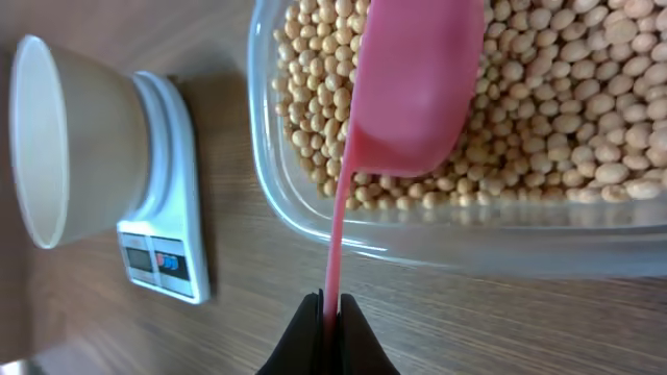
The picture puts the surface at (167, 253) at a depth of 12 in.
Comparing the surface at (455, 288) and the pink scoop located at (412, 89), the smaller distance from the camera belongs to the pink scoop located at (412, 89).
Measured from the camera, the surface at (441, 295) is 7 in away.
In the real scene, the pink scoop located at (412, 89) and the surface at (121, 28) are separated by 17 in, point to point.
